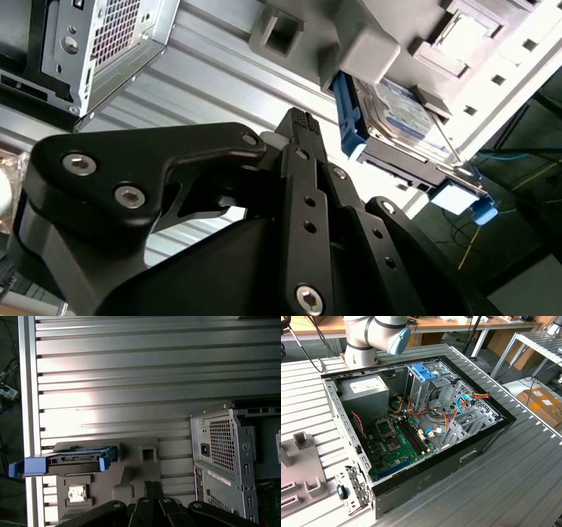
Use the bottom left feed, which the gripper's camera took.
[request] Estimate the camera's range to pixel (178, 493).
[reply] 37.3 cm
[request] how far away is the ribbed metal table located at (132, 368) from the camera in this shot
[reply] 38.2 cm
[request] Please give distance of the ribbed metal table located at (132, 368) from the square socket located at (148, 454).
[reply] 18.9 cm
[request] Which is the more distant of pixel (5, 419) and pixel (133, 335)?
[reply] pixel (5, 419)
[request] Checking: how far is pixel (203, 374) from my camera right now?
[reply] 38.6 cm
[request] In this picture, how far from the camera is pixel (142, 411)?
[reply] 37.8 cm
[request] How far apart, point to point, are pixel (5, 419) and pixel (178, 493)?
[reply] 131.6 cm
